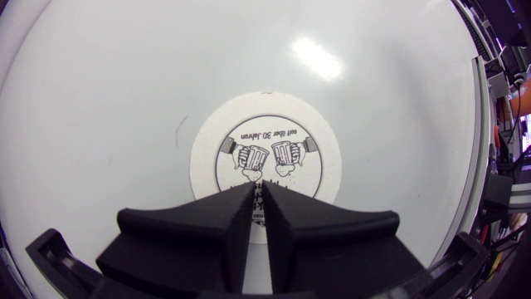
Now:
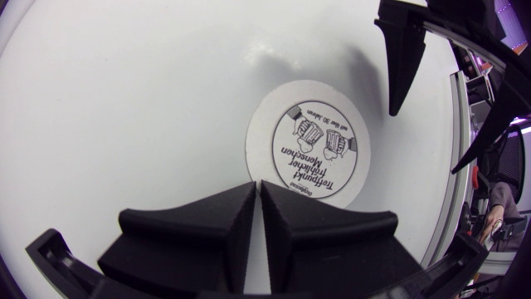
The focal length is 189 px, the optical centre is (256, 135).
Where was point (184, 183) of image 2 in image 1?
[302, 18]
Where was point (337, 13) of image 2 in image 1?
out of view
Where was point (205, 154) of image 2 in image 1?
[316, 9]
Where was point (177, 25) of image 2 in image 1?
out of view
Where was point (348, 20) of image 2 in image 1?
out of view
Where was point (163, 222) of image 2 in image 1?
on the gripper
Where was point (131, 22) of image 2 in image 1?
out of view
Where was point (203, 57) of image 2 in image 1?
out of view
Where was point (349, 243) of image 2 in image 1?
on the gripper
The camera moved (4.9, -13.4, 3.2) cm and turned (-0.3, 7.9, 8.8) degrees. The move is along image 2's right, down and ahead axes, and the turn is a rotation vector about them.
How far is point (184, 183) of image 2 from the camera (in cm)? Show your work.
Match in image 1: (302, 18)
Lens distortion: too large to triangulate
Depth: about 10.7 cm
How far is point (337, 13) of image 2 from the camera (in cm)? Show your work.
Match in image 1: out of view, so can't triangulate
Depth: about 15.9 cm
